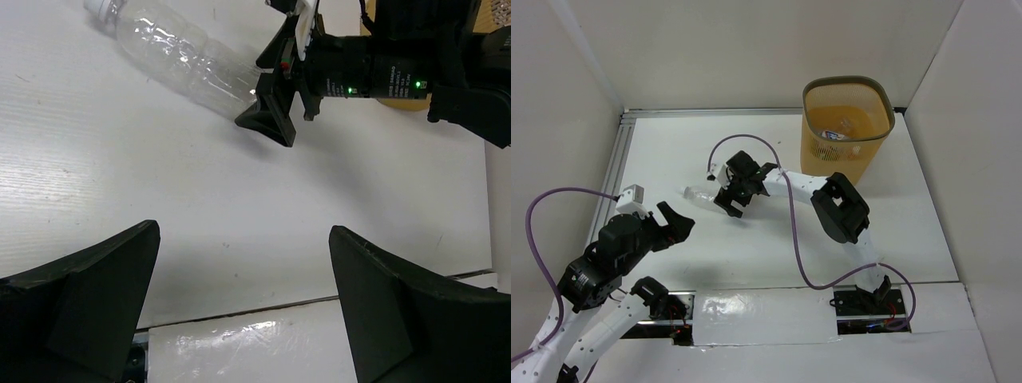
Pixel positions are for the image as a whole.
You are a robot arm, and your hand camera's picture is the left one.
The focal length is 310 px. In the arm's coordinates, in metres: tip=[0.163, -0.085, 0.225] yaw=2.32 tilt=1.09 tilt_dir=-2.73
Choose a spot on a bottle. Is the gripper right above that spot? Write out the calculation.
Bottle: at (171, 54)
Going straight down, the gripper lands at: (140, 228)
Error right in the image ≈ 0.022 m
Error up in the image ≈ 0.201 m
Image right, in the arm's axes = (cos(yaw), sin(yaw)) = (cos(2.32), sin(2.32)) = (-0.681, 0.732)
Image up, in the arm's axes = (-sin(yaw), cos(yaw)) = (-0.732, -0.681)
Move = error right × image right + error up × image up = 0.022 × (-0.681, 0.732) + 0.201 × (-0.732, -0.681) = (-0.162, -0.121) m
Goal = tip + move = (0.163, -0.085) + (-0.162, -0.121) = (0.001, -0.206) m
Distance to move = √((-0.162)² + (-0.121)²) = 0.202 m
Lined up (within 0.02 m)? 0.202 ≥ 0.02, so no
